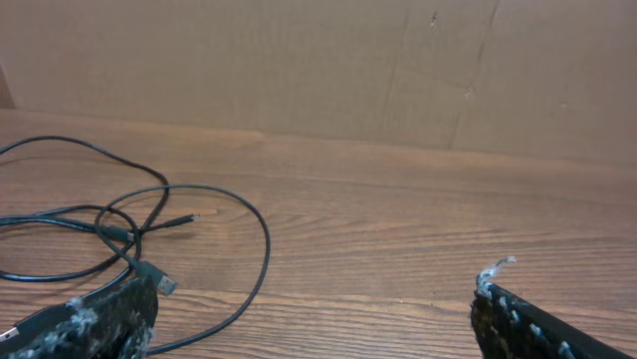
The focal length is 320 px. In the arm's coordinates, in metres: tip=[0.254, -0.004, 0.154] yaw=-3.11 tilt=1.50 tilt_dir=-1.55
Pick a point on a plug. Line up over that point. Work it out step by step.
Plug: pixel (164, 283)
Going straight down, the gripper lands: below the picture
Error right in the picture ≈ -0.117 m
Error up in the picture ≈ 0.134 m
Picture right, in the arm's axes = (cos(yaw), sin(yaw)) = (cos(-3.11), sin(-3.11)) = (-1.000, -0.032)
Picture up, in the arm's axes = (-sin(yaw), cos(yaw)) = (0.032, -1.000)
Move = error right × picture right + error up × picture up = -0.117 × (-1.000, -0.032) + 0.134 × (0.032, -1.000) = (0.121, -0.130) m
Target = tip + move = (0.254, -0.004) + (0.121, -0.130) = (0.375, -0.134) m
Length of the move = √(0.121² + (-0.130)²) = 0.178 m
Lined up before moving (within 0.02 m)? 0.178 ≥ 0.02, so no
